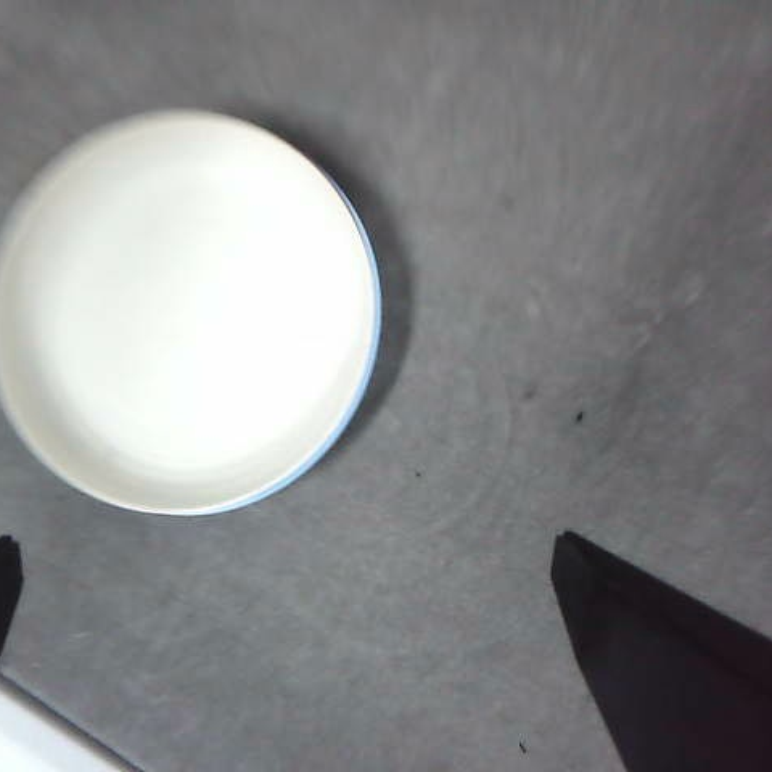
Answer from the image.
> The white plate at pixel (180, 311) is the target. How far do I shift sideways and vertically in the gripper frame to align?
Left: 5.7 cm, then down: 3.2 cm
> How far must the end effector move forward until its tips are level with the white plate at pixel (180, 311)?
About 27.2 cm
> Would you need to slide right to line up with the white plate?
No
